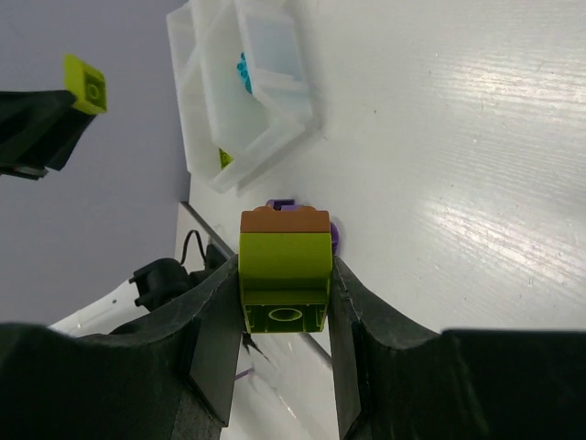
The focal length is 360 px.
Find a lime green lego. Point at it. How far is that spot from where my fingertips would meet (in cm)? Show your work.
Where the fingertips would meet: at (286, 262), depth ≈ 14.9 cm
Lime green lego: at (84, 80), depth ≈ 33.3 cm
Ahead = object depth − fingertip depth = 33.3 − 14.9 = 18.4 cm
Right of the fingertips ≈ -19.6 cm
Down from the fingertips ≈ -14.7 cm
Total distance = √(ahead² + right² + down²) = √(18.4² + (-19.6)² + (-14.7)²) = 30.6 cm
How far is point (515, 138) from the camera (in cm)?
24.5
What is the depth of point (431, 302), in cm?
30.8
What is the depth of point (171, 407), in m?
0.066
